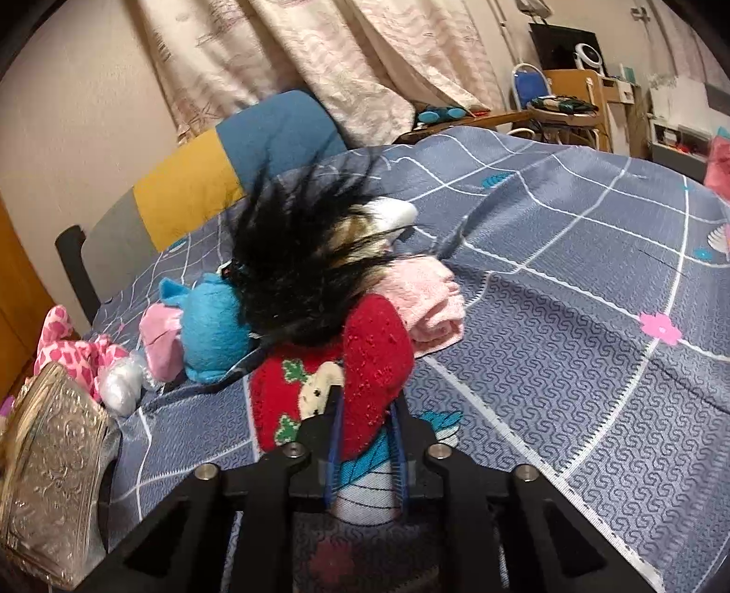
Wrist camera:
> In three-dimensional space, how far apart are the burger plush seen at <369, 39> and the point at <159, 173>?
The camera can't see the burger plush from here.
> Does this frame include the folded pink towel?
yes
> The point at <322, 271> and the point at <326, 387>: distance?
I get 4.8 cm.
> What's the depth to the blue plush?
Close to 18.2 cm.
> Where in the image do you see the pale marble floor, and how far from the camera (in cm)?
I don't see the pale marble floor anywhere in the frame.
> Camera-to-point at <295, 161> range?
87.4 cm or so.
